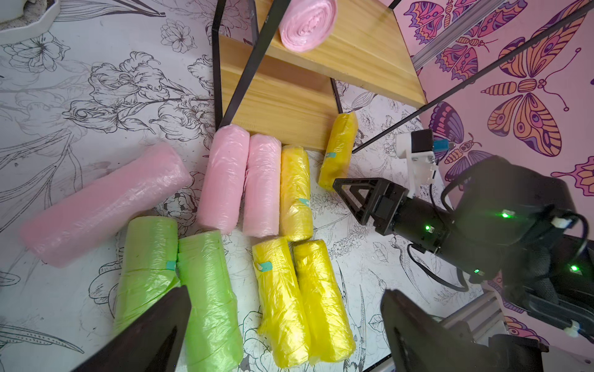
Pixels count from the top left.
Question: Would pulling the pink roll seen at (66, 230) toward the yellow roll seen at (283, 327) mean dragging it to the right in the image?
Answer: yes

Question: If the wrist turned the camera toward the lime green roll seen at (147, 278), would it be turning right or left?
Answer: left

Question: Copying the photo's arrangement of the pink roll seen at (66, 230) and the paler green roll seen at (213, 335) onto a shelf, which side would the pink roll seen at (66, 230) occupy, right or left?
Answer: left

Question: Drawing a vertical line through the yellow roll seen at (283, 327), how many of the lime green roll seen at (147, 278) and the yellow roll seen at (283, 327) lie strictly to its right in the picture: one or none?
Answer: none

